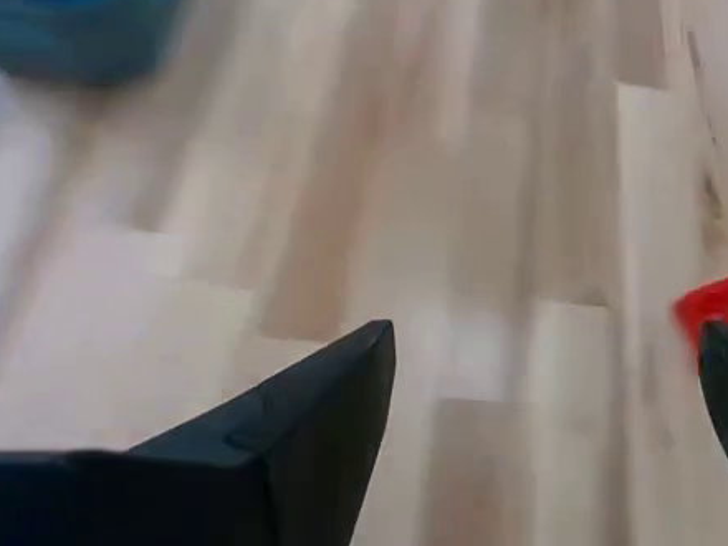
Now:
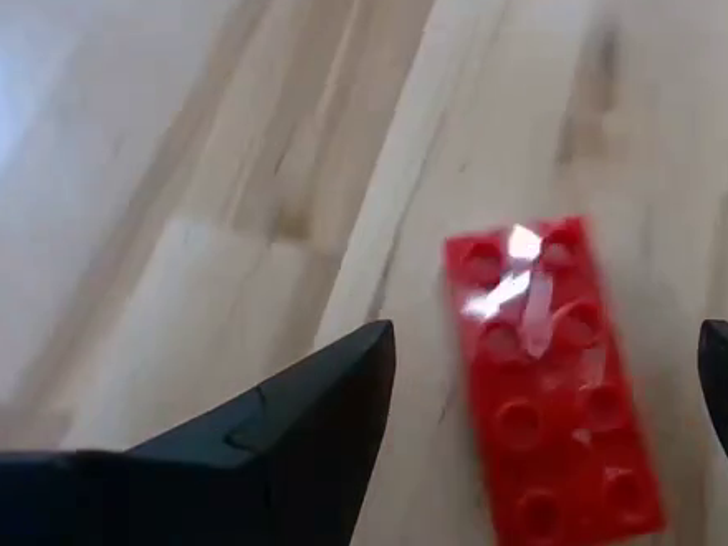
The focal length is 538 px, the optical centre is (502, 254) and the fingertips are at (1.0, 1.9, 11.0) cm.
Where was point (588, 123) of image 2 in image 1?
[713, 226]
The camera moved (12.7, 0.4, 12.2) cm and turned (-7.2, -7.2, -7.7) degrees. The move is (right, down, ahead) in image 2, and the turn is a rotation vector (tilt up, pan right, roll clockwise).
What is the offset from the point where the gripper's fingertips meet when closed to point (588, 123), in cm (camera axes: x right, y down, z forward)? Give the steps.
Match in image 1: (713, 226)
Lens distortion: small
Without the rotation = (713, 226) rotated by (7.2, 7.2, 7.7) degrees = (805, 189)
Shift in x = 805 - 588 = 217 px
Pixels from centre = 805 - 502 = 303 px
Depth = (focal length * move right - pixels from centre * move ahead) / shift = (538 * 12.7 - 303 * 12.2) / 217 = (6832.6 - 3696.6) / 217 = 3136 / 217 = 14.5 cm
Right of the camera = (x - centre x) * depth / focal length = (588 - 502) * 14.5 / 538 = 2.3 cm
Down from the camera = (y - centre y) * depth / focal length = (123 - 254) * 14.5 / 538 = -3.5 cm
From the fingertips = (right, down, depth) - fingertips = (2.3, -3.5, 14.5) - (1.0, 1.9, 11.0) = (1.3, -5.4, 3.5) cm
Between the fingers? no
